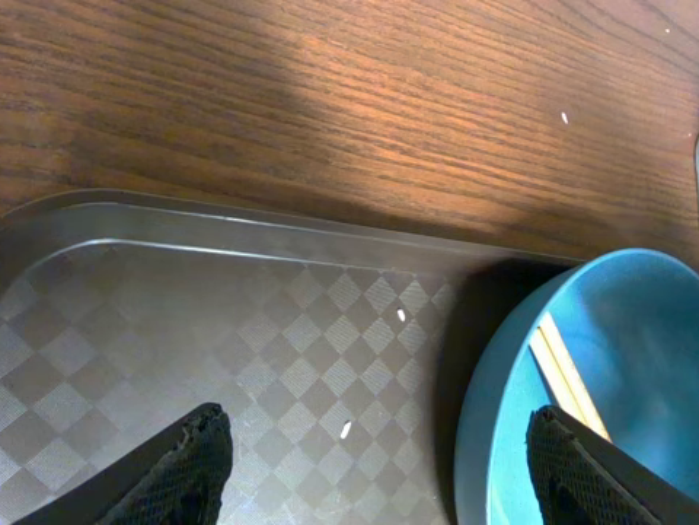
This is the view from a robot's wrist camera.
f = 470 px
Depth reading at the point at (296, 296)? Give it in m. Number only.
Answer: 0.195
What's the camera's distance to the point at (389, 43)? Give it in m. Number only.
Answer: 0.226
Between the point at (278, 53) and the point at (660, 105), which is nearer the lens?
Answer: point at (278, 53)
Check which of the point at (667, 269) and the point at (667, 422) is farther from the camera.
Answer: point at (667, 422)
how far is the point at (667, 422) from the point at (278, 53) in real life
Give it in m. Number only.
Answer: 0.296
